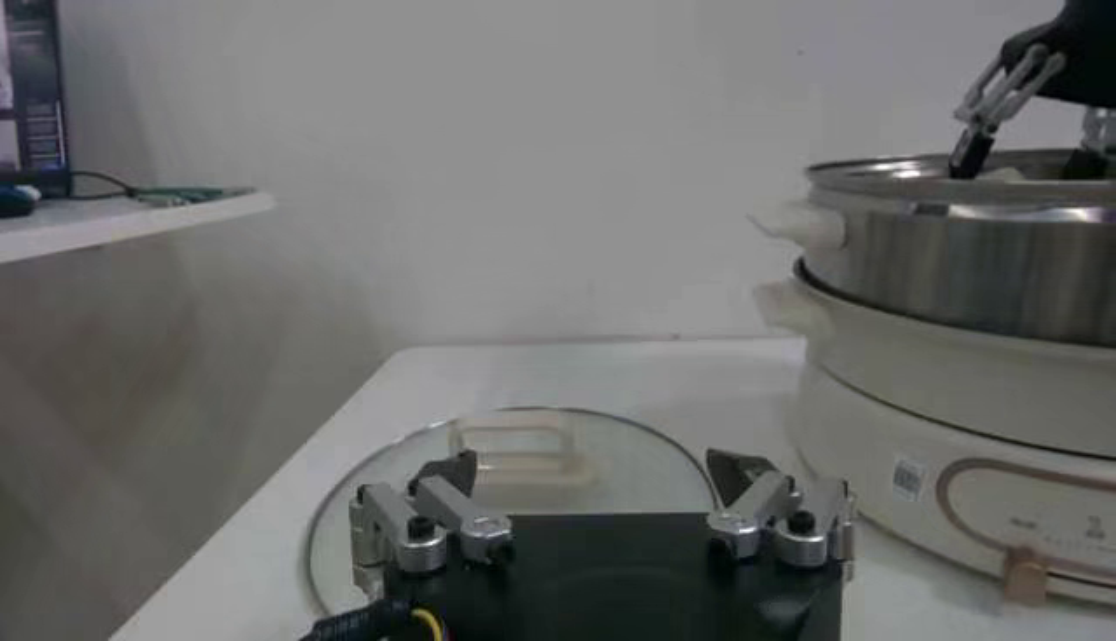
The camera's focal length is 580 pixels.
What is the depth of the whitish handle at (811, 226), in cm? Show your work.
Actual size ≈ 5.1 cm
Edge pixels: (766, 213), (844, 237)
Size in pixels = √((844 - 766)² + (237 - 213)²) = 82 px
Distance from the camera = focal length · actual size / size in pixels = 580 · 5.1 / 82 = 36.1 cm
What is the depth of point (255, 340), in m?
0.777
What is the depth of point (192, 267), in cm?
75.1
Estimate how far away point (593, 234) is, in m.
0.695
